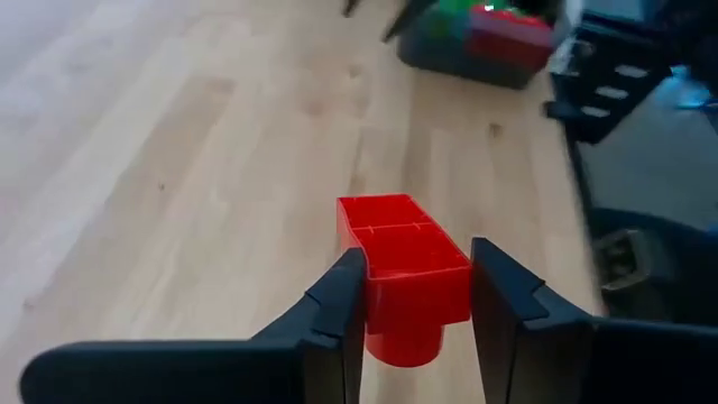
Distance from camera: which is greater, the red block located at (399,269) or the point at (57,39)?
point at (57,39)

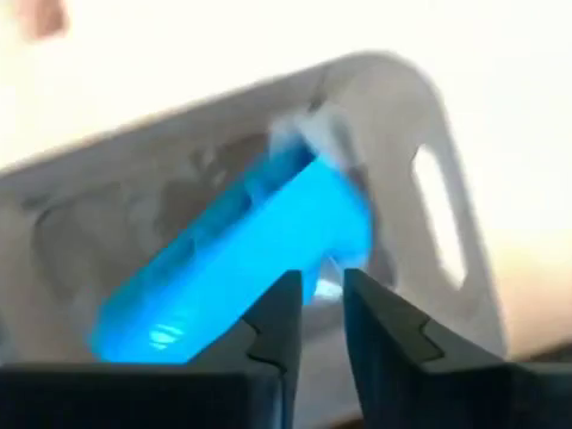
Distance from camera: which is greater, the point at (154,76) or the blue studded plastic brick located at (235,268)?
point at (154,76)

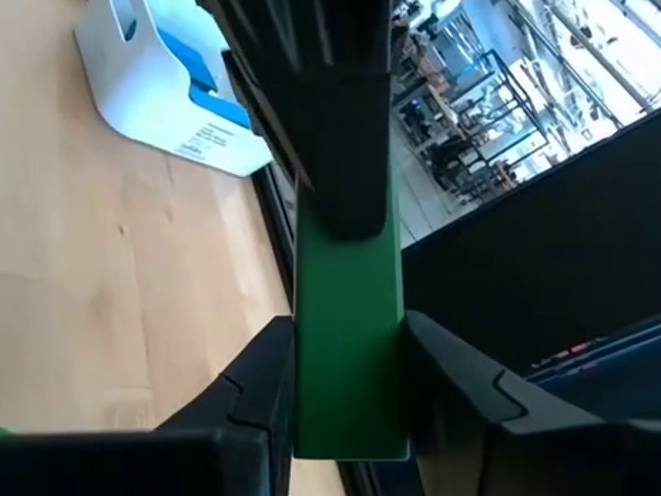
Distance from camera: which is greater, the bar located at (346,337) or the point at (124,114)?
point at (124,114)

